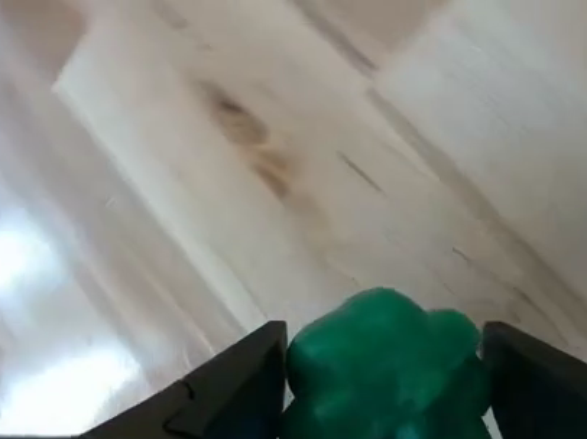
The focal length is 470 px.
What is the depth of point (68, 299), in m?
0.180
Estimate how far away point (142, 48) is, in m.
0.147
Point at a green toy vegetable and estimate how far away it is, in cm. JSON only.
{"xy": [389, 397], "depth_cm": 8.7}
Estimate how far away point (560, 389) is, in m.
0.075
